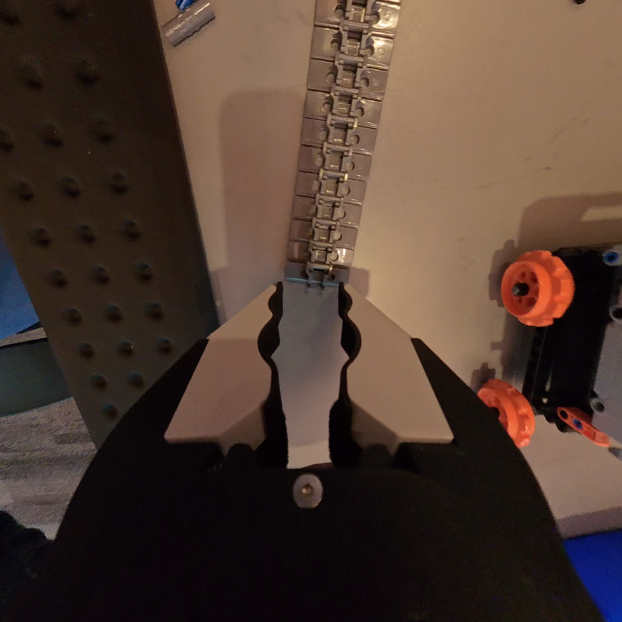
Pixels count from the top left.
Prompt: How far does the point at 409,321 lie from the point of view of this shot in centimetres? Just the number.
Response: 16.9

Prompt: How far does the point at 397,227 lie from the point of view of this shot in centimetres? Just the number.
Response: 15.1

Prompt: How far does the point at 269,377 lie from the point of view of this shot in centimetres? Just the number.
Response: 7.8

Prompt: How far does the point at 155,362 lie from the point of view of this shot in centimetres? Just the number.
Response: 15.6

